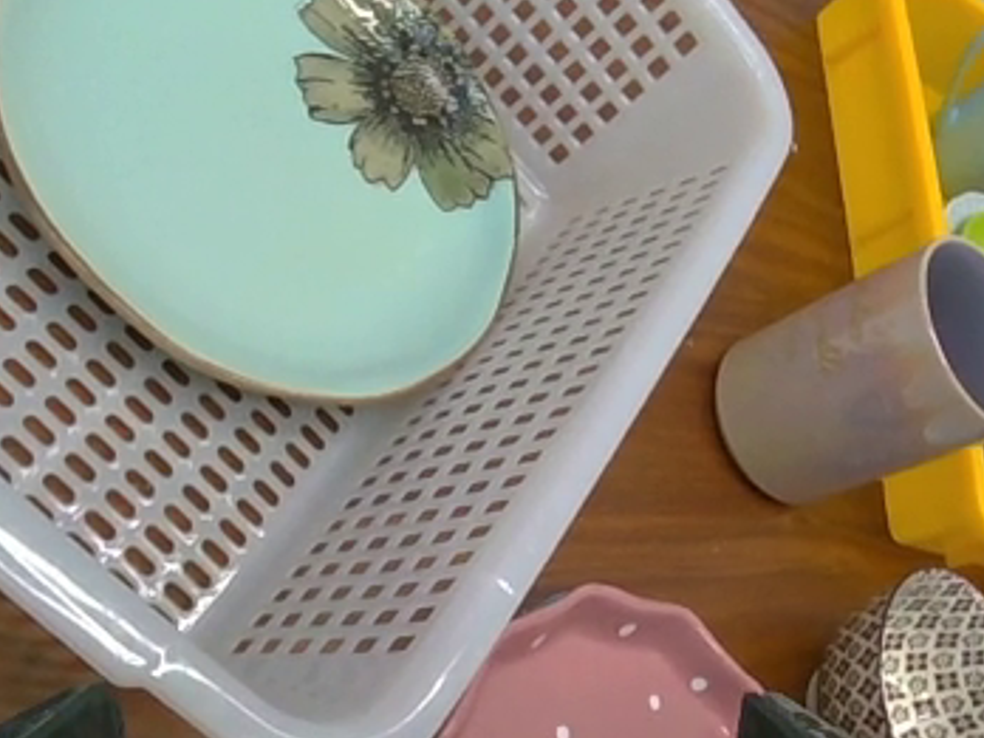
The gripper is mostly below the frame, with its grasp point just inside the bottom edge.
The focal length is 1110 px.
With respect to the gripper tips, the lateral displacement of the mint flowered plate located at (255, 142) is 0.07 meters left.
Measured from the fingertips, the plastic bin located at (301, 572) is 0.20 meters away.
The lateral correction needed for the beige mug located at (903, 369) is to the right.
